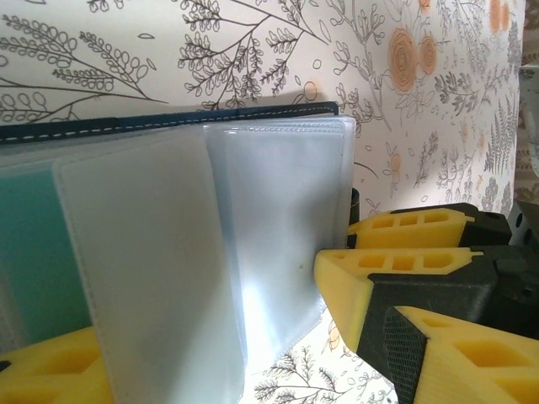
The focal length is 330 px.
In the end effector's own frame, reaching the teal credit card at x=25, y=253 takes a move of six centimetres left, three centimetres up and one centimetre back.
